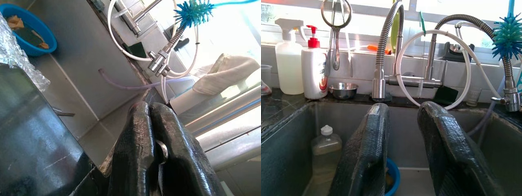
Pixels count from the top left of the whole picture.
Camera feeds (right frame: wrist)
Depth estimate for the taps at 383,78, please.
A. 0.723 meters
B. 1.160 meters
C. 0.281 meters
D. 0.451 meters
C.
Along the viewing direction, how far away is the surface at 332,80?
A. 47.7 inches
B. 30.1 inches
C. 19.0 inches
C.
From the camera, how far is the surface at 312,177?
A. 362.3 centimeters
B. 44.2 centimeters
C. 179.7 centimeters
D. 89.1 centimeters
B.
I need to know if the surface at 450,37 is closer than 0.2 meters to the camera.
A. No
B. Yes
A.
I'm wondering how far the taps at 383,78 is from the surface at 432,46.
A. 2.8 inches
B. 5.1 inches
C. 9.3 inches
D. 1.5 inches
C.
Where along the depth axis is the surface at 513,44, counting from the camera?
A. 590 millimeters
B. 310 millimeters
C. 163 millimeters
B.
